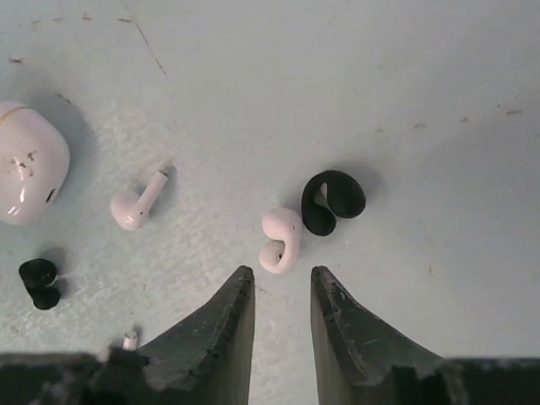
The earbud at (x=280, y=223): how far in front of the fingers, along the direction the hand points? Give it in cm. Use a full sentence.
Along the tool axis, the earbud at (x=280, y=223) sits beyond the tool tip by 3.3 centimetres.

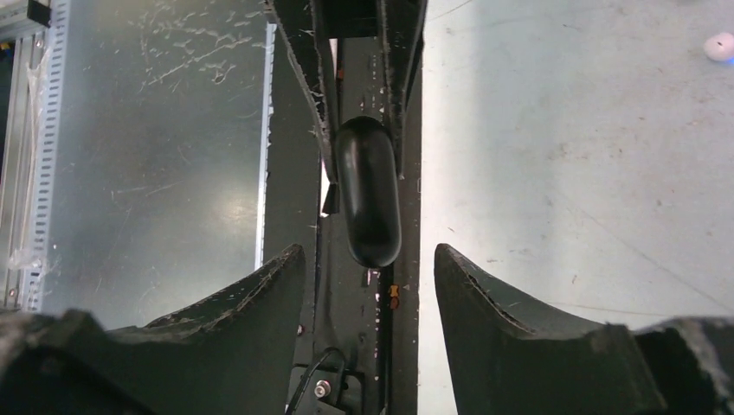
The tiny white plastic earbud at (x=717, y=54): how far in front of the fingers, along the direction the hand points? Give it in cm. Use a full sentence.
Along the tool axis, the tiny white plastic earbud at (x=717, y=54) sits beyond the tool tip by 14.9 centimetres.

